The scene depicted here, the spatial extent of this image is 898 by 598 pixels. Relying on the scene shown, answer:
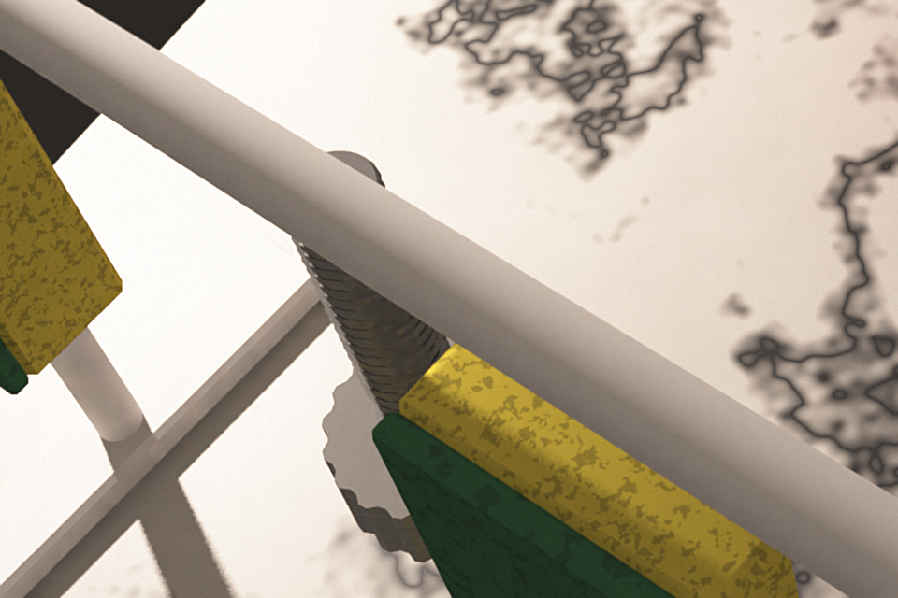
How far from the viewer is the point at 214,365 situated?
0.665 meters

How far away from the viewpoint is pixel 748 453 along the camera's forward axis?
0.302 meters

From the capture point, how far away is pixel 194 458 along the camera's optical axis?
66.0 centimetres

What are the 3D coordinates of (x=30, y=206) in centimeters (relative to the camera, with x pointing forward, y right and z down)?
(48.3, -9.7, -2.1)

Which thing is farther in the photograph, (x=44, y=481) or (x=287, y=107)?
(x=287, y=107)

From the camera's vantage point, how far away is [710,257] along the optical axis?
65.9 cm

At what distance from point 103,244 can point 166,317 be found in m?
0.044

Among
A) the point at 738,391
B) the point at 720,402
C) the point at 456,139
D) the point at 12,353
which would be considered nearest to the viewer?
the point at 720,402

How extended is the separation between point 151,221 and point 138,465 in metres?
0.105

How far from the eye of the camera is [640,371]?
0.314 metres

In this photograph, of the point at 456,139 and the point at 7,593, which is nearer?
the point at 7,593

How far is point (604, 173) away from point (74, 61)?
1.075 feet

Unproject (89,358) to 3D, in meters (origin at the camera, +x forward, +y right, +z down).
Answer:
(0.624, -0.108, 0.018)

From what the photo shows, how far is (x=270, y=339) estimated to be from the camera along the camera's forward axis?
2.211 feet

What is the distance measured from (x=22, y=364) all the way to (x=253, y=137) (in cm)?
16.8

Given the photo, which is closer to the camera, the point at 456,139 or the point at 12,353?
the point at 12,353

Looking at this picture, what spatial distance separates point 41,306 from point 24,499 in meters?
0.166

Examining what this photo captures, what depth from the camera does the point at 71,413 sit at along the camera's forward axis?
2.239ft

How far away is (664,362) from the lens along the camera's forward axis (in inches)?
12.49

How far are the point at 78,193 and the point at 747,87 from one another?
238mm

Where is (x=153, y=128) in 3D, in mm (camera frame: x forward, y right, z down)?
(373, -53, -31)

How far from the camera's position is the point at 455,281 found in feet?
1.092

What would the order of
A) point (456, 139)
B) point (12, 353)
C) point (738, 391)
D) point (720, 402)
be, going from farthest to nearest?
point (456, 139), point (738, 391), point (12, 353), point (720, 402)
